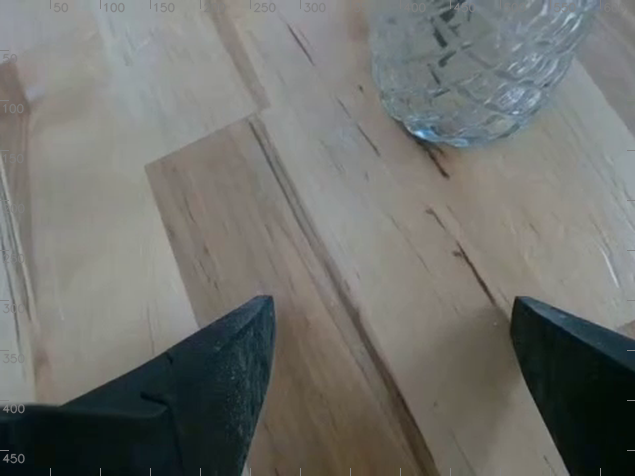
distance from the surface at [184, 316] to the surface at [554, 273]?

It comes to 10.3 centimetres.

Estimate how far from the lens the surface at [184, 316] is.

Depth: 12.6 centimetres.

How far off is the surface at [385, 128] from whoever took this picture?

Roughly 12.7 centimetres.

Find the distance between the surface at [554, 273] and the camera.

Around 10.8 centimetres.

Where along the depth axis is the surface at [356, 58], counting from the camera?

The surface at [356, 58] sits about 13.4 centimetres away.

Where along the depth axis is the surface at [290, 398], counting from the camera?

11.5 centimetres, roughly.

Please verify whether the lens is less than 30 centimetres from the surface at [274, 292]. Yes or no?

yes

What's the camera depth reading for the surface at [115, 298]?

That's 13.2 centimetres.

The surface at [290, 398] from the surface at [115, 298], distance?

I get 6.0 centimetres.

